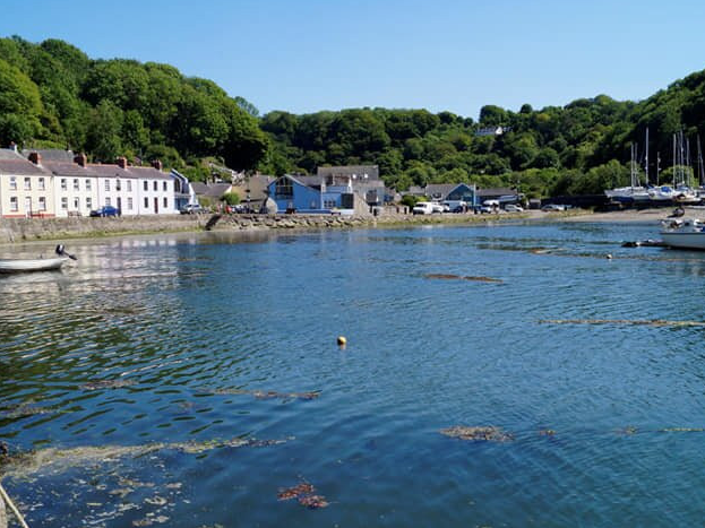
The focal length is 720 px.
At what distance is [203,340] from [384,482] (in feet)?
39.1

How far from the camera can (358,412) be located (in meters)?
13.6

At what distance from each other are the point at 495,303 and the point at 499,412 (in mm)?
15122

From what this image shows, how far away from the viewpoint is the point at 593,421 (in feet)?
42.5

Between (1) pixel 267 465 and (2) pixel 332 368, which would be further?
(2) pixel 332 368

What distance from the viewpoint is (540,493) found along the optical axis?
977cm

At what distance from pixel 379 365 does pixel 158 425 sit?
6.35 metres

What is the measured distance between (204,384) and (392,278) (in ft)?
77.4

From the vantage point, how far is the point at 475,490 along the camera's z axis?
9861 millimetres

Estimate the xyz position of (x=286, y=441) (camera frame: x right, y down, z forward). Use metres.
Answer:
(-1.08, 2.93, 11.83)

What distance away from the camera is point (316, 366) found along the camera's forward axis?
17472 mm

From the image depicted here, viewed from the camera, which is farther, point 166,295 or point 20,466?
point 166,295

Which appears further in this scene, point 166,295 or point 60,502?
point 166,295

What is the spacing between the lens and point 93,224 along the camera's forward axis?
7518 cm

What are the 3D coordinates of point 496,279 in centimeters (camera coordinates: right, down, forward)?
(737, 82, 3687)

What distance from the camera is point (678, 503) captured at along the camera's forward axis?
9470 mm

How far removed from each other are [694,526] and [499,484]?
2.49 meters

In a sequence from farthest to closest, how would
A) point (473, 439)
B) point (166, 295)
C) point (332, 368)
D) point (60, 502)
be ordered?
point (166, 295), point (332, 368), point (473, 439), point (60, 502)

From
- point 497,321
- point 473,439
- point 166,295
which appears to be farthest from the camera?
point 166,295

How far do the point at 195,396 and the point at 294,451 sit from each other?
411 centimetres

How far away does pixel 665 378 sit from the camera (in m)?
16.1

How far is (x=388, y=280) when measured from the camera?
3751 centimetres

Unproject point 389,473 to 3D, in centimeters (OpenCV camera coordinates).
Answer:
(54, 305, 1044)
